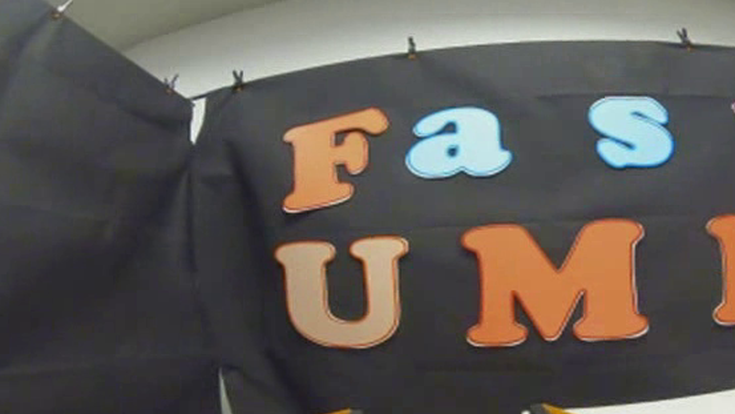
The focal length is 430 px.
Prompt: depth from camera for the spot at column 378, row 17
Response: The camera is 155.4 centimetres from the spot at column 378, row 17.

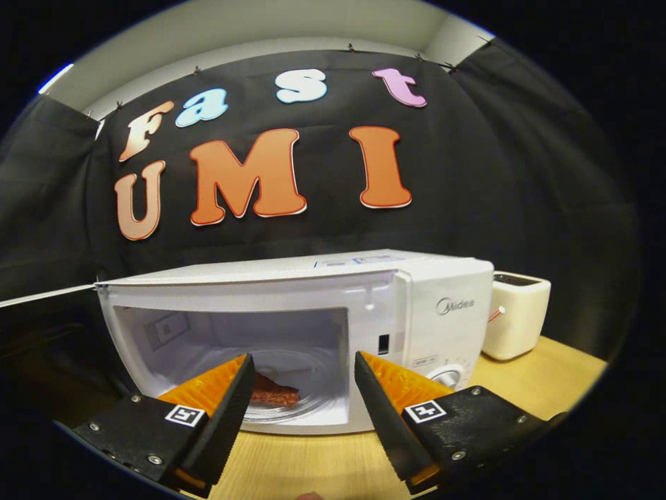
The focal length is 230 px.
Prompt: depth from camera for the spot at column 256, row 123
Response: The camera is 57.0 centimetres from the spot at column 256, row 123.

